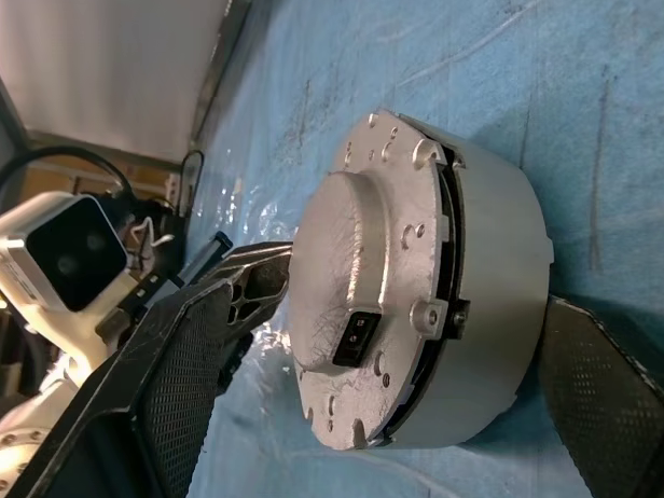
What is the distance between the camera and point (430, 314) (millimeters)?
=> 79 mm
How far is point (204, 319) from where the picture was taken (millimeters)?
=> 82 mm
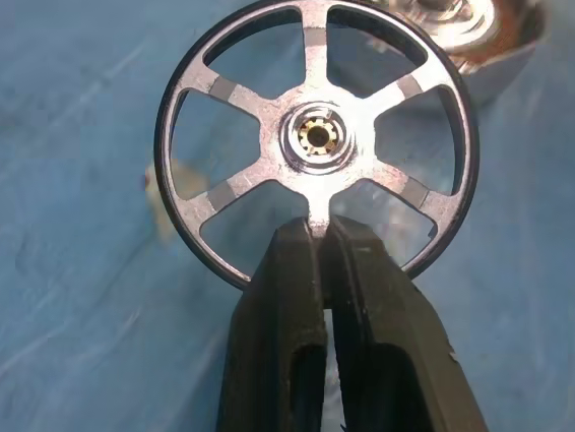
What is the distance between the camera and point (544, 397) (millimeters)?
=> 128 mm
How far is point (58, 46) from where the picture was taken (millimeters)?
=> 182 mm
